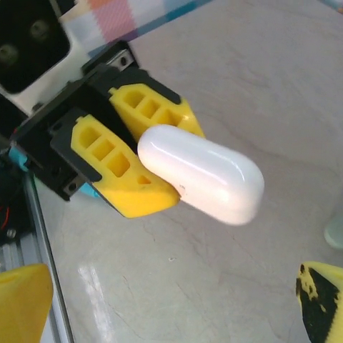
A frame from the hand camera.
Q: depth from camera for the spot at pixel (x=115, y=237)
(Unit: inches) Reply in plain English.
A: Roughly 16.9 in.
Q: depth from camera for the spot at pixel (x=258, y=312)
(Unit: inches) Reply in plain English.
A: Roughly 13.5 in.
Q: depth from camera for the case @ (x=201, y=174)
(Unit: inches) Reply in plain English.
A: Roughly 4.3 in.
